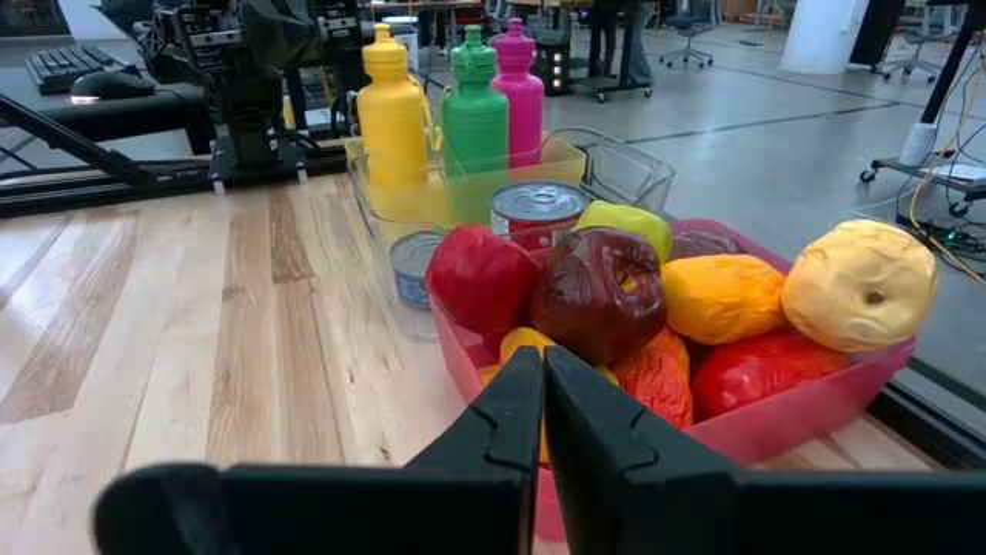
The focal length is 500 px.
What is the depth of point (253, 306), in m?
0.439
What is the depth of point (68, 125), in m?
0.802
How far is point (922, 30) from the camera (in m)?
5.811
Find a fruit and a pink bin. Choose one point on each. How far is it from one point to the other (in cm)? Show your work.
Fruit: at (860, 285), depth ≈ 26.8 cm
Pink bin: at (751, 433), depth ≈ 27.3 cm
Difference across the image ≈ 9.9 cm
Depth difference = 27.3 - 26.8 = 0.5 cm
Distance = √(difference across the image² + depth difference²) = √(9.9² + 0.5²) = 9.9 cm
